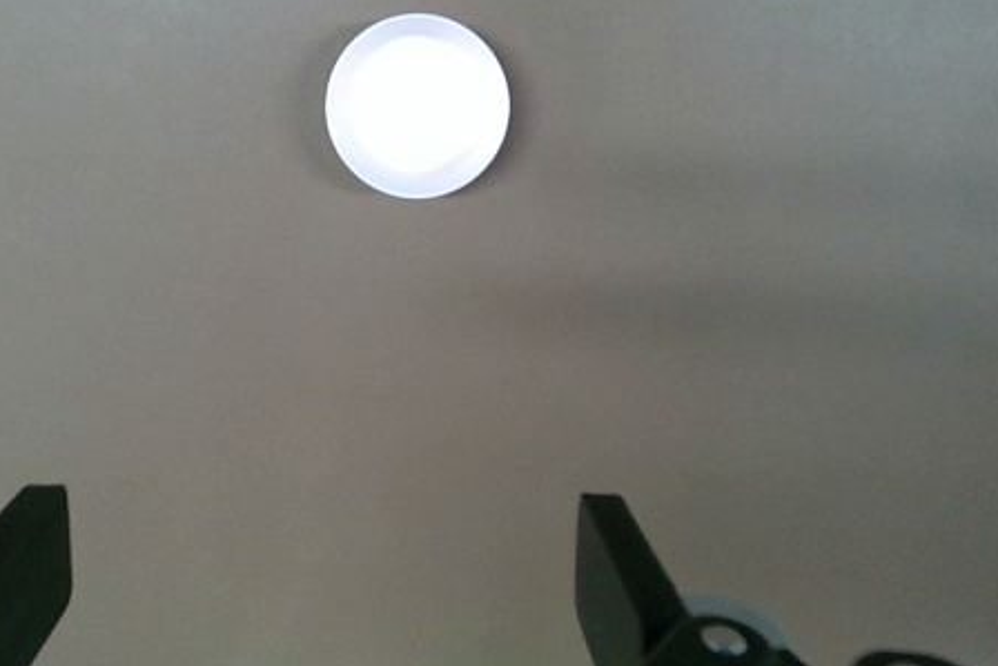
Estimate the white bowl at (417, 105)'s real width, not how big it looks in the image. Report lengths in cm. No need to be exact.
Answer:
12 centimeters
